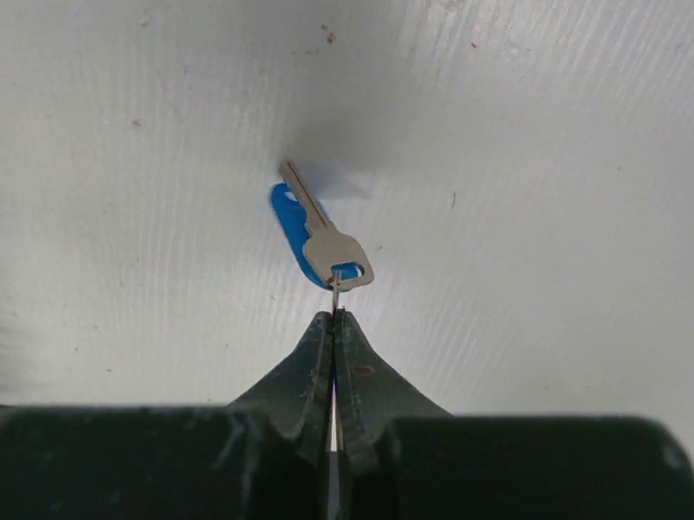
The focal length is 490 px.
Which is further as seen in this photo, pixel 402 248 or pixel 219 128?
pixel 402 248

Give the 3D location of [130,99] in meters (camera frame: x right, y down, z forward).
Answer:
(-0.073, -0.054, 0.162)

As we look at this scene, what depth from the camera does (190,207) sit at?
0.610 feet

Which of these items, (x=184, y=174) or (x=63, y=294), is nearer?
(x=184, y=174)

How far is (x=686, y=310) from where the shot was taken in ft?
0.714

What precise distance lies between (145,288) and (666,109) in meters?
0.208

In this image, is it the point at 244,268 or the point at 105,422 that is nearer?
the point at 105,422

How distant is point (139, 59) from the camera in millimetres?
154

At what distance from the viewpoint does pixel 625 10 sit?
0.483ft

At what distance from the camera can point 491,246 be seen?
19.7 cm

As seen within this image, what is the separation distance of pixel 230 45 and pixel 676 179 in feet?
0.537

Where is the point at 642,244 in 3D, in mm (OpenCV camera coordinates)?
(118, -6, 197)

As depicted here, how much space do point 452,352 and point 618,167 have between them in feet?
0.348

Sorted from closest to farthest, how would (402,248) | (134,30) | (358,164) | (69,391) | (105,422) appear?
(105,422) < (134,30) < (358,164) < (402,248) < (69,391)

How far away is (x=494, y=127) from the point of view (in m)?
0.168

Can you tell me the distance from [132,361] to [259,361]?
0.062 meters

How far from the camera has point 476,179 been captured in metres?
0.180

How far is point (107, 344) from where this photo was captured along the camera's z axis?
9.03 inches

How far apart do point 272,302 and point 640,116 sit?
0.509 ft

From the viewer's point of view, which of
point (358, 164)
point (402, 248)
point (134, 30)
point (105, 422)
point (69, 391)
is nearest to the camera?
point (105, 422)

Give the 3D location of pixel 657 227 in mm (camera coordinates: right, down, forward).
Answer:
(121, -13, 192)

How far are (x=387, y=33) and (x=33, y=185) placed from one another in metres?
0.140

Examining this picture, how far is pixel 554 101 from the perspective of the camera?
163 millimetres
